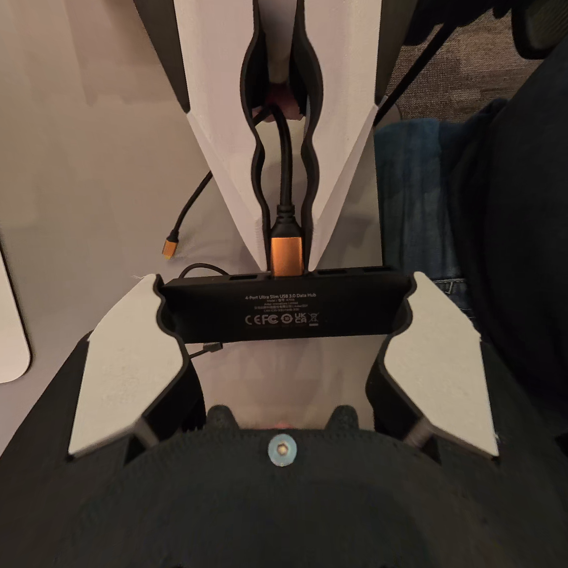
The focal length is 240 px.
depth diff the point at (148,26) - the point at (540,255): -12 cm.
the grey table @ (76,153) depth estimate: 25 cm.
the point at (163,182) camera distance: 26 cm.
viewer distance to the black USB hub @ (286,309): 11 cm.
